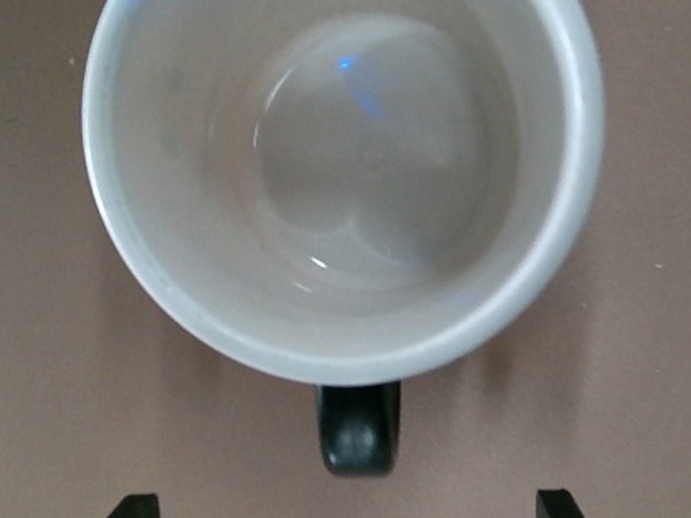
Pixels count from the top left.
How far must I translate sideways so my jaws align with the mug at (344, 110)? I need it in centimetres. left: 0.4 cm
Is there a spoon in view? No, there is no spoon in view.
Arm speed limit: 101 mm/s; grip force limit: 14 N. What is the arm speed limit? 101 mm/s
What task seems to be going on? Probably picking up a mug
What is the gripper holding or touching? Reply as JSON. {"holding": null, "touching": null}
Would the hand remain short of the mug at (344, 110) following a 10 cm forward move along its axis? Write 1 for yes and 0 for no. 0
